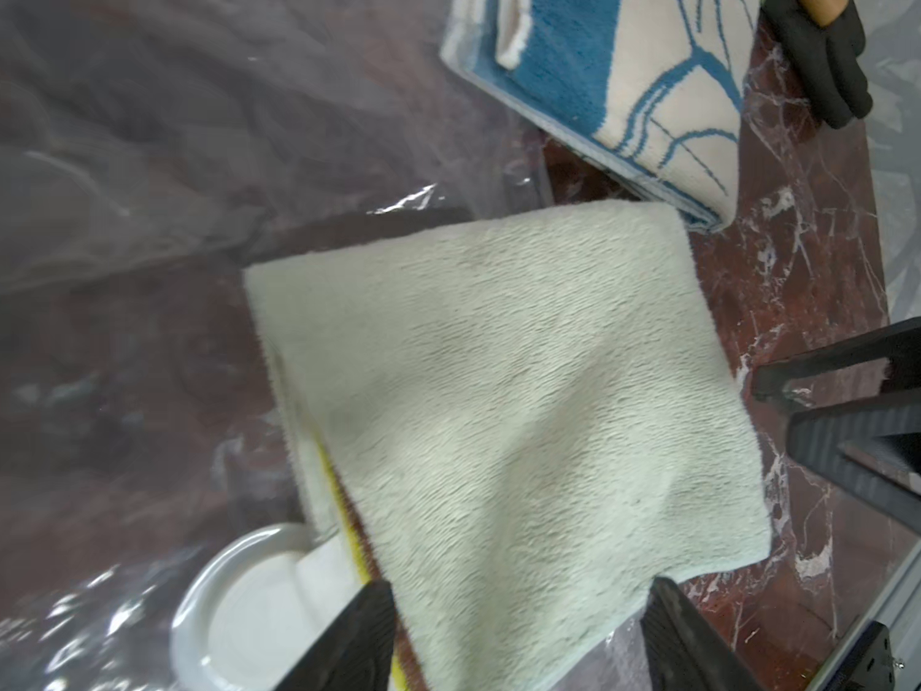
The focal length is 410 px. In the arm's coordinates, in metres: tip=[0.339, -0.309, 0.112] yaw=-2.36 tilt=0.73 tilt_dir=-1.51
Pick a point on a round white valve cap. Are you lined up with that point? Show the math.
Round white valve cap: pixel (239, 612)
Going straight down, the gripper lands at: (432, 525)
Offset right in the picture ≈ -0.059 m
Offset up in the picture ≈ -0.031 m
Picture right, in the arm's axes = (cos(yaw), sin(yaw)) = (cos(-2.36), sin(-2.36)) = (-0.710, -0.704)
Picture up, in the arm's axes = (-sin(yaw), cos(yaw)) = (0.704, -0.710)
Move = offset right * picture right + offset up * picture up = -0.059 * (-0.710, -0.704) + (-0.031) * (0.704, -0.710) = (0.020, 0.064) m
New position = tip + move = (0.339, -0.309) + (0.020, 0.064) = (0.359, -0.245) m
Distance to move = sqrt(0.020^2 + 0.064^2) = 0.067 m
Lined up (within 0.02 m)? 0.067 >= 0.02, so no
